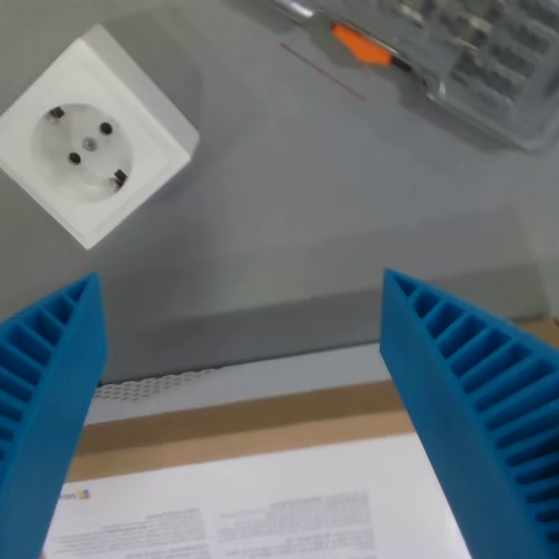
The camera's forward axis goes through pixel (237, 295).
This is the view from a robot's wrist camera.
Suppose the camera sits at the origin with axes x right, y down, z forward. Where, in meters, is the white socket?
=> (-0.062, -0.056, 0.295)
